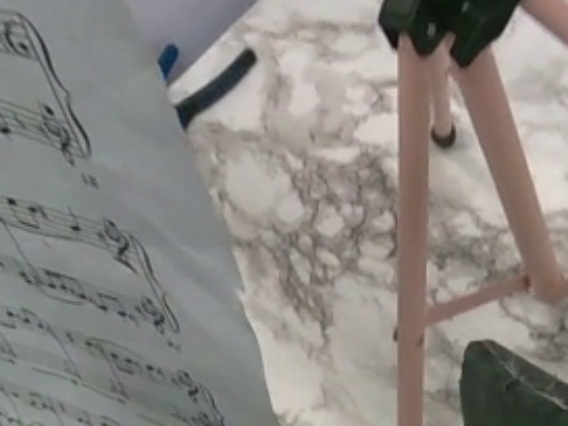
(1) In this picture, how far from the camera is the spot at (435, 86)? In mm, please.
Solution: 345 mm
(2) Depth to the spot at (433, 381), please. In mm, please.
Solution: 535 mm
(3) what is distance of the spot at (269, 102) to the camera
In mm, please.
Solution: 773 mm
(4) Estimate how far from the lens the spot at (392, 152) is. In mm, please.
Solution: 671 mm
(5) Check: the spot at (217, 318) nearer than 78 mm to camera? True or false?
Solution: false
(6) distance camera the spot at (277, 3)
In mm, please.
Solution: 866 mm
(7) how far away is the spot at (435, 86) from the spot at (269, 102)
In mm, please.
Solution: 437 mm
